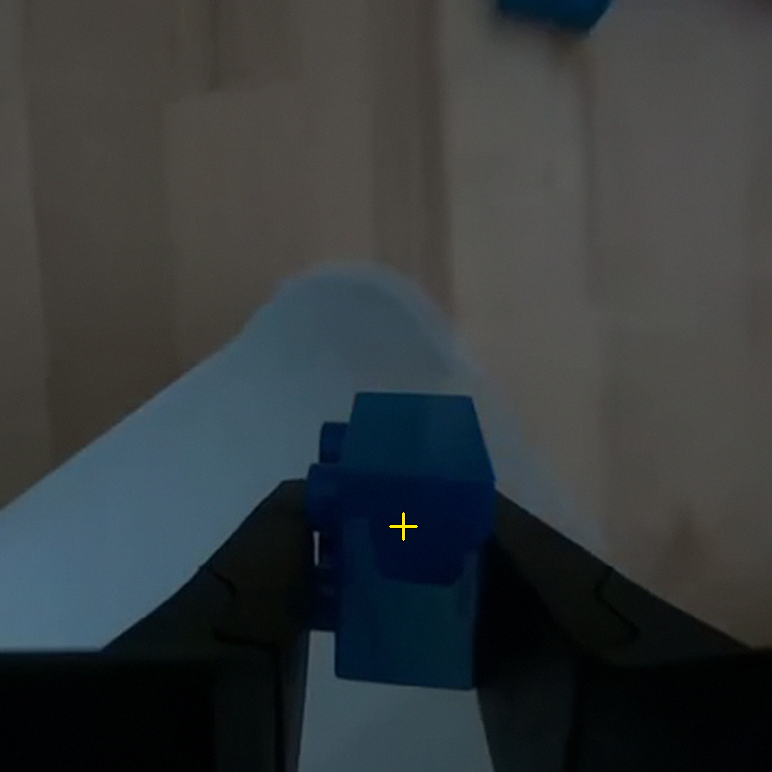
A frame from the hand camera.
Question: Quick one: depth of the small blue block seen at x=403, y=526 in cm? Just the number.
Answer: 8.2

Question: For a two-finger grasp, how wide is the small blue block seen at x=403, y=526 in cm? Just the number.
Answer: 2.0

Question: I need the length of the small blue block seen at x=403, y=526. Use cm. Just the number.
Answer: 4.0

